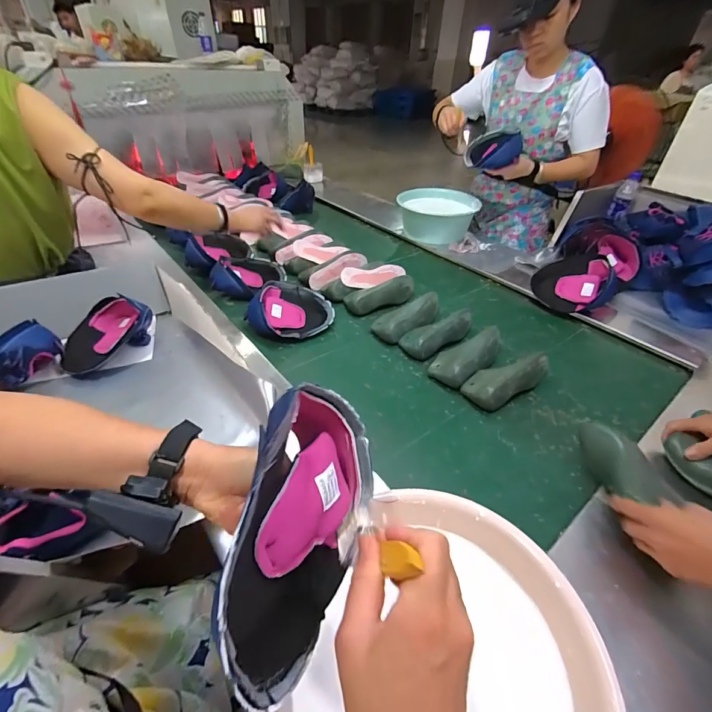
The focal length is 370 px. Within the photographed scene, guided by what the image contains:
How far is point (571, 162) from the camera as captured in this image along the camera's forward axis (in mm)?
1303

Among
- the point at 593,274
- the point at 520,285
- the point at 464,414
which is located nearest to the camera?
the point at 464,414

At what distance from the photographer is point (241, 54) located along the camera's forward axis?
1.823 metres

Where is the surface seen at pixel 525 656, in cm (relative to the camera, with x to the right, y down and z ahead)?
(16.9, 30.1, 37.2)

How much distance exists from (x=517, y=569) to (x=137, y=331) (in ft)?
2.715

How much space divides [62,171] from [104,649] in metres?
0.862

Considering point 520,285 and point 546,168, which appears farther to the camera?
point 546,168

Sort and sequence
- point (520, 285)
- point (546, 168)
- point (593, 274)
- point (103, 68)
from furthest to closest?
point (103, 68), point (546, 168), point (520, 285), point (593, 274)

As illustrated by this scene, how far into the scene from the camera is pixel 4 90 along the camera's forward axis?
671 mm

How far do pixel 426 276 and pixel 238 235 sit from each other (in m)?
0.706

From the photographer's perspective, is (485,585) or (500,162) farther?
(500,162)

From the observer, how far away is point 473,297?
116.7cm

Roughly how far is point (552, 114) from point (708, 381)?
1.003 m

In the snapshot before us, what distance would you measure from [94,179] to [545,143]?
55.38 inches

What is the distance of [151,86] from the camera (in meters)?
1.622

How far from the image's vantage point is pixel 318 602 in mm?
302

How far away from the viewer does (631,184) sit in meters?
1.417

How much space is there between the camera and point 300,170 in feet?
6.955

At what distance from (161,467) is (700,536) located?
576mm

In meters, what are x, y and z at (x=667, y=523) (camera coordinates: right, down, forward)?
(0.376, 0.203, 0.450)

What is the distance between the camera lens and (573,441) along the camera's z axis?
72.0 cm

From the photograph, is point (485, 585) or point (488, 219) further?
point (488, 219)

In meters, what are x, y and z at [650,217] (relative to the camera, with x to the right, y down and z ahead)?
(0.959, -0.450, 1.214)
